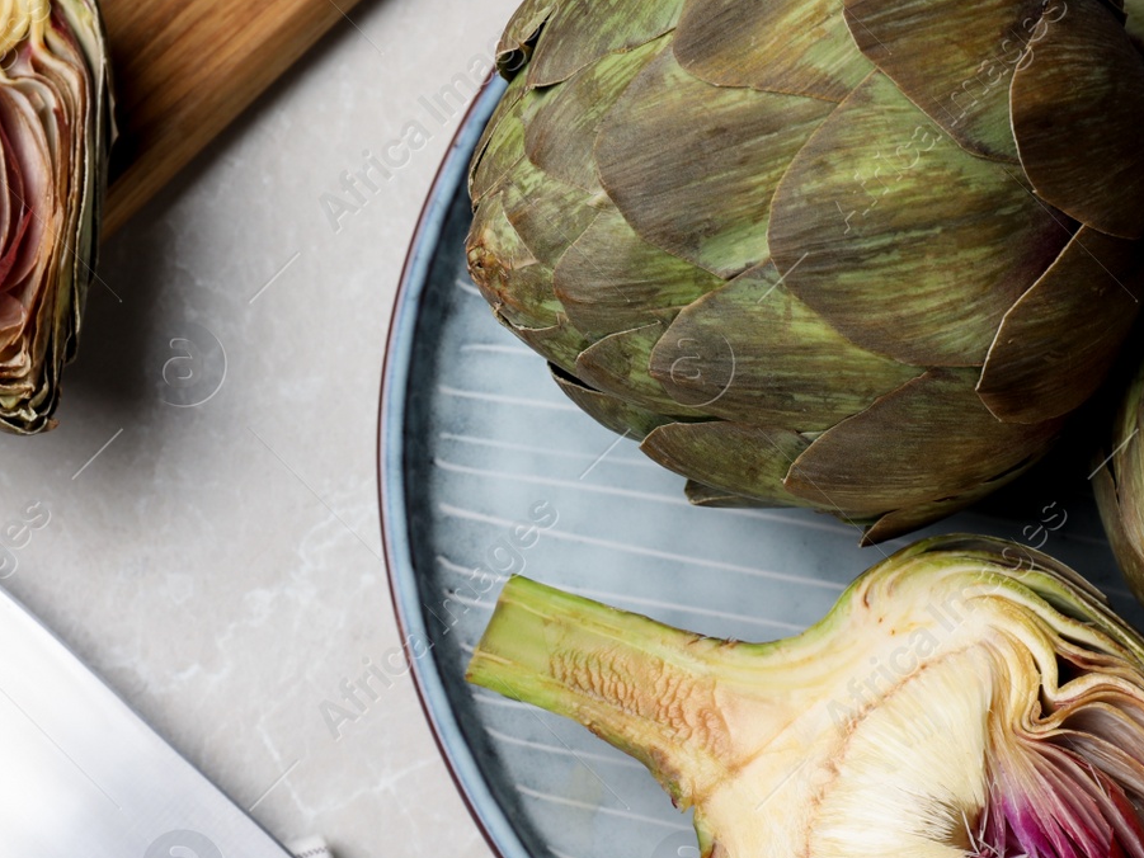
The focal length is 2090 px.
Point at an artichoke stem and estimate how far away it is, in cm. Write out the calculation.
Position in the image: (613, 679)
Edge pixels: (494, 616), (731, 743)
Apparent size = √((731 − 494)² + (743 − 616)²) = 269 px
Actual size ≈ 4.5 cm
Distance = focal length × actual size ÷ apparent size = 2090 × 4.5 ÷ 269 = 35.0 cm
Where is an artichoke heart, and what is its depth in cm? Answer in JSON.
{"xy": [949, 829], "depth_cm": 32.3}
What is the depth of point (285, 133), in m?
0.399
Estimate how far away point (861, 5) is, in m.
0.297
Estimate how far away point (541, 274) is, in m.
0.321
